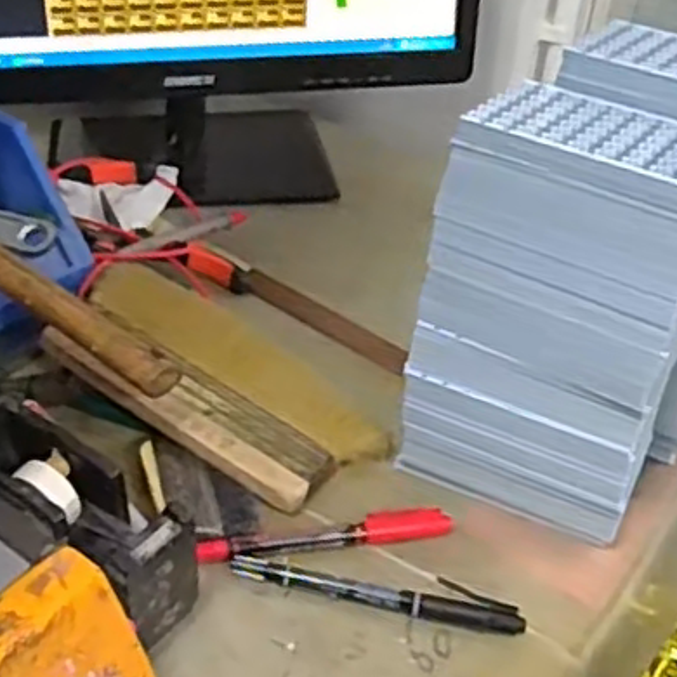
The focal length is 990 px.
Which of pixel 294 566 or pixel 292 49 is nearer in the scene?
pixel 294 566

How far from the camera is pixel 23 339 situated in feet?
1.976

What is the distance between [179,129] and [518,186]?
1.501 ft

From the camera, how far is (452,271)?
1.583 feet

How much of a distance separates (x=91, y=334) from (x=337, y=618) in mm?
188

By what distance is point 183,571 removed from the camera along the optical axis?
0.431 metres

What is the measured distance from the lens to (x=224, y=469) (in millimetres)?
520

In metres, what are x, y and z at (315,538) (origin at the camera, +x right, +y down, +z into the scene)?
(-0.012, 0.102, 0.501)

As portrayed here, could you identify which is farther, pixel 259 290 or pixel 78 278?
pixel 259 290

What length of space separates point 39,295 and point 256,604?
0.201 metres

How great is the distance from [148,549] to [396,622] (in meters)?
0.135

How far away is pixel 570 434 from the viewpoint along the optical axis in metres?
0.490

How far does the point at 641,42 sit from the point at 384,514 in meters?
0.269

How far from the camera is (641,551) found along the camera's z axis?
20.82 inches

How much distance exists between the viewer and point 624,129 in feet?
1.472

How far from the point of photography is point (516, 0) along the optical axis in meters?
0.848

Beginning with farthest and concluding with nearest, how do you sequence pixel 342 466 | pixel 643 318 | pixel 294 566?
1. pixel 342 466
2. pixel 294 566
3. pixel 643 318

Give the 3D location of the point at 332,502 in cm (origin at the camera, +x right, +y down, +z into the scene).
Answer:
(-0.4, 8.8, 53.1)

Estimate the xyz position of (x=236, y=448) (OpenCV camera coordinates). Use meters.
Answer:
(-0.055, 0.059, 0.527)

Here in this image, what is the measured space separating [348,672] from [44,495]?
0.159 m

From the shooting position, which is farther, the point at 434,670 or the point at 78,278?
the point at 78,278

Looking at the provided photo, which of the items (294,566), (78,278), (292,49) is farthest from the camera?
(292,49)

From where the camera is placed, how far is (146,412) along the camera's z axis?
533 millimetres
